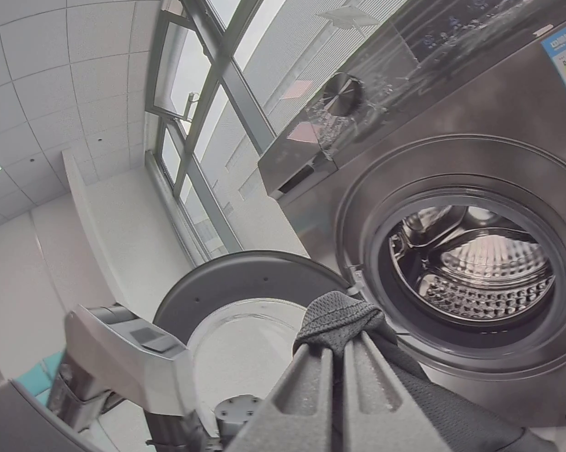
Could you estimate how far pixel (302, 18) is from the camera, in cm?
102.8 centimetres
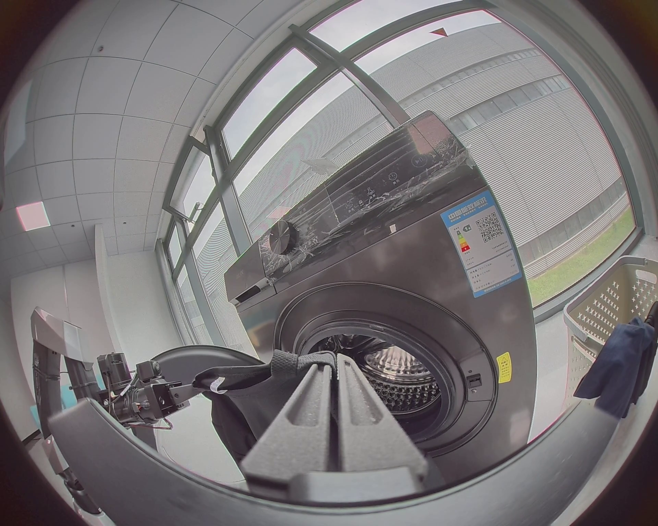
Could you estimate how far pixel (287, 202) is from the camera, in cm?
129.6 centimetres
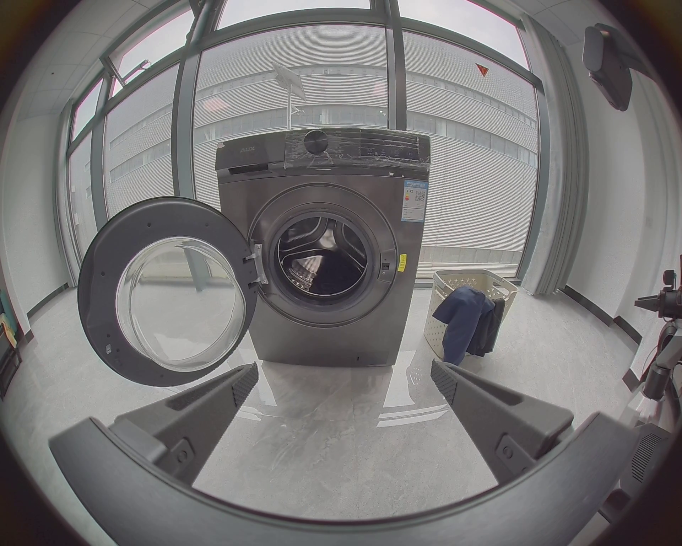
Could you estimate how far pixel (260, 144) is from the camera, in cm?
39.4 centimetres
